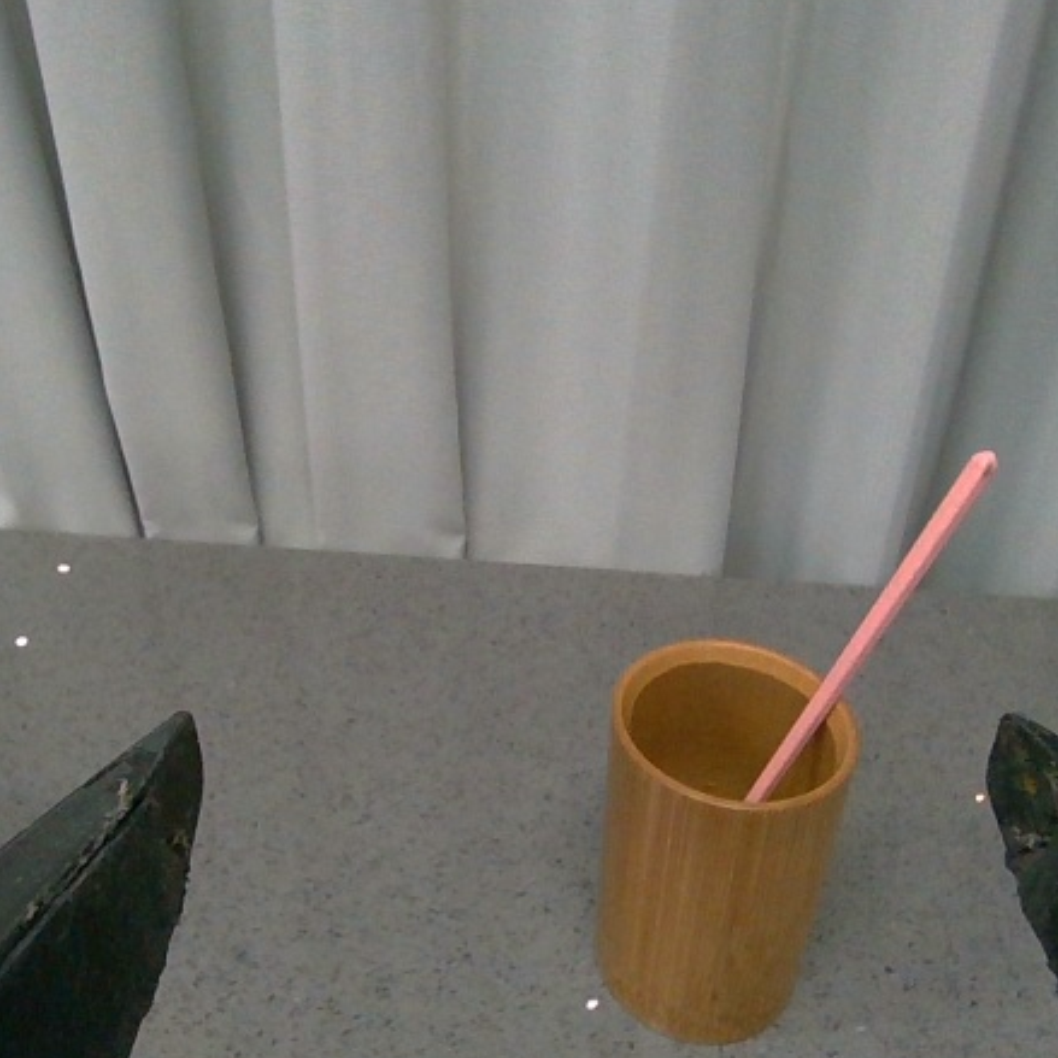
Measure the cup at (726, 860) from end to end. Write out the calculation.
True size ≈ 14.8 cm
Edges: (716, 1041), (740, 644)
Apparent size = √((740 - 716)² + (1041 - 644)²) = 398 px
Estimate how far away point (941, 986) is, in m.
0.38
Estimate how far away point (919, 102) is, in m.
0.48
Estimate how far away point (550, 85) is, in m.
0.50
